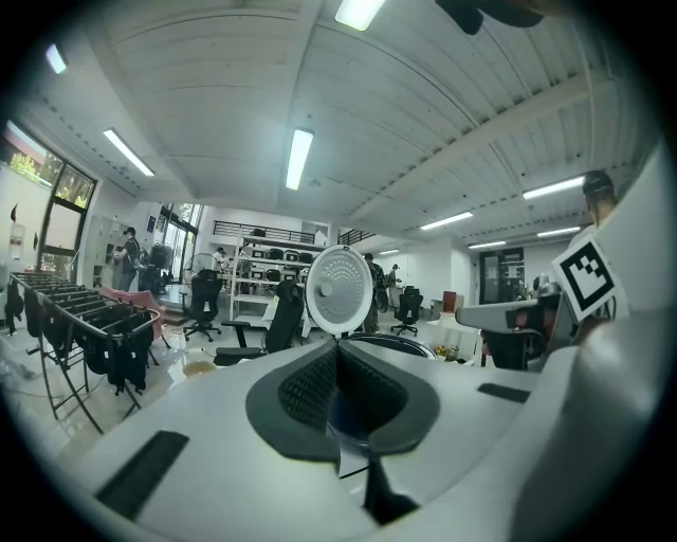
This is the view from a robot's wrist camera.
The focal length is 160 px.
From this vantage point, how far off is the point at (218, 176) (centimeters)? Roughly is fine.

230 cm

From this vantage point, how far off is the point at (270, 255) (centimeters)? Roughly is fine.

306 cm

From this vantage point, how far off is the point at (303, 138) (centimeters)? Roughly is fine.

133 cm

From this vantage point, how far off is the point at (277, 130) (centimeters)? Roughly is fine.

151 cm

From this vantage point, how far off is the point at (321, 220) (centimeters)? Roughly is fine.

392 cm

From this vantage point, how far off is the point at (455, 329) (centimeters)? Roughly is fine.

127 cm

